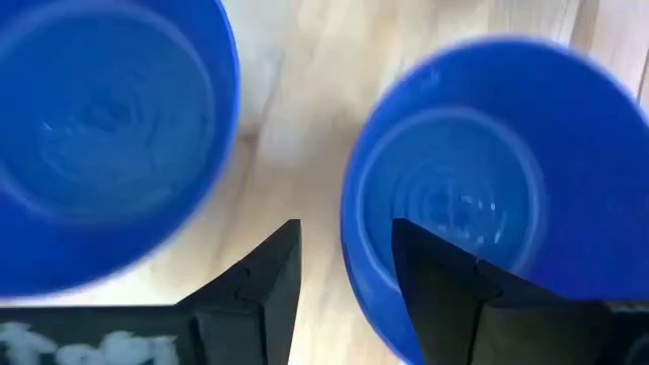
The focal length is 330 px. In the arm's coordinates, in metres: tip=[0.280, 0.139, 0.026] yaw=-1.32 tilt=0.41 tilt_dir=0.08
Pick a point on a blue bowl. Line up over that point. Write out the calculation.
Blue bowl: pixel (477, 193)
Going straight down, the gripper lands at: (340, 227)
Offset right in the image ≈ 0.063 m
Offset up in the image ≈ 0.016 m
Image right, in the arm's axes = (cos(yaw), sin(yaw)) = (cos(-1.32), sin(-1.32)) = (0.248, -0.969)
Image up, in the arm's axes = (-sin(yaw), cos(yaw)) = (0.969, 0.248)
Move = offset right · image right + offset up · image up = 0.063 · (0.248, -0.969) + 0.016 · (0.969, 0.248) = (0.031, -0.057) m
New position = tip + move = (0.280, 0.139) + (0.031, -0.057) = (0.311, 0.082) m
Distance to move = √(0.031² + (-0.057)²) = 0.065 m
Lined up already (within 0.02 m)? 0.065 ≥ 0.02, so no
